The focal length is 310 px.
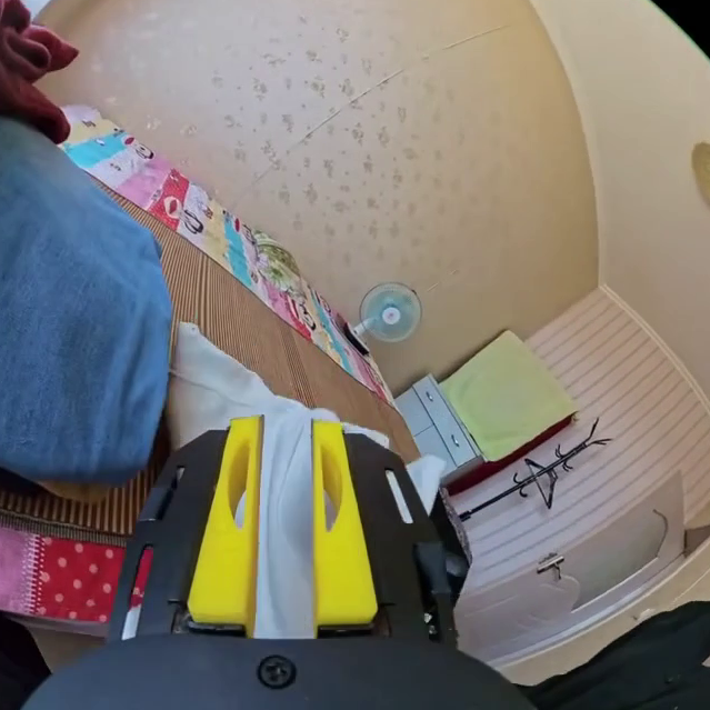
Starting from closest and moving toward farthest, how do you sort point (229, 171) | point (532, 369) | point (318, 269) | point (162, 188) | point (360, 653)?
point (360, 653), point (162, 188), point (229, 171), point (318, 269), point (532, 369)

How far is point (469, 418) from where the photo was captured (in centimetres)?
332.4

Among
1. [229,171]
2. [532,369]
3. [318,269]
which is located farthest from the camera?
[532,369]

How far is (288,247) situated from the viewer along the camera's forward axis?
2140 millimetres

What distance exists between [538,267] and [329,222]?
7.749 feet

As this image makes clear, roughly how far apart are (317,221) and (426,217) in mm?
869

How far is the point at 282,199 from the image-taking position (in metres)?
1.92

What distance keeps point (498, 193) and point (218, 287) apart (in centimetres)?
250.7

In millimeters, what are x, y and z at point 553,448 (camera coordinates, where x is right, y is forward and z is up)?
(2192, 2986, -862)

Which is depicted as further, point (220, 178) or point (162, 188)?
point (220, 178)

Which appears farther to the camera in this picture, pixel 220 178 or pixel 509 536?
pixel 509 536

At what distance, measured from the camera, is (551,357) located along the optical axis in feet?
11.75

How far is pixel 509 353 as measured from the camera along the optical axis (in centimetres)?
349.9

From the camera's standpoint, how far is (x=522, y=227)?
2.75 meters

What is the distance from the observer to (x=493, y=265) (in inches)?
116.35

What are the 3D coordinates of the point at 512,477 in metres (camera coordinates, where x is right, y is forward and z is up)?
(1.729, 2.992, -1.183)

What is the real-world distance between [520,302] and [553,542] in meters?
2.54

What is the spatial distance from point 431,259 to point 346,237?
817mm

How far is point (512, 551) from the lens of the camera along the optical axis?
2561 millimetres

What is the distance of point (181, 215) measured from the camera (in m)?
1.14

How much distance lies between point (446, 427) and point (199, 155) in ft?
10.41

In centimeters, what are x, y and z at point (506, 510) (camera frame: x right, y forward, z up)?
(164.8, 284.4, -149.5)

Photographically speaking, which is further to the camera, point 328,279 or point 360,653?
point 328,279
